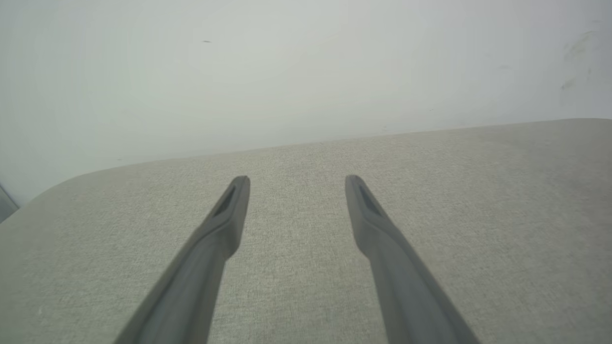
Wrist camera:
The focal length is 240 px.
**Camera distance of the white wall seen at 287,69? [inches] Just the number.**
19.5

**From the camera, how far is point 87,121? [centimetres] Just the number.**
52.0

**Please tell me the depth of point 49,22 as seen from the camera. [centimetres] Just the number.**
41.1

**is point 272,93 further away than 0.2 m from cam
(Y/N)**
Y

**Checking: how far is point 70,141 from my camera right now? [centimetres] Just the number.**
54.1

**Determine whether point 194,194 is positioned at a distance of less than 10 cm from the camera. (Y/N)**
N

